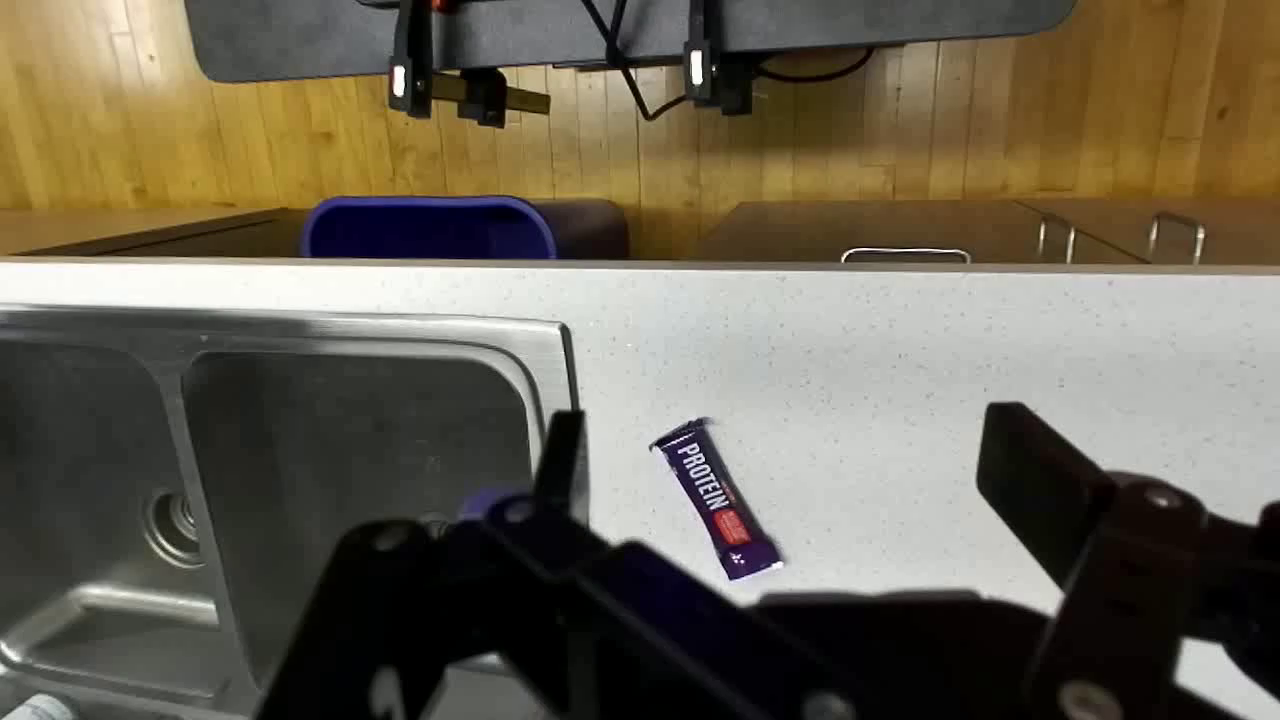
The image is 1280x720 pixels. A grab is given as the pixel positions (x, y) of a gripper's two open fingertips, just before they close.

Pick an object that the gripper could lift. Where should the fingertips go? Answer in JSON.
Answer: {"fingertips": [[692, 513], [749, 489]]}

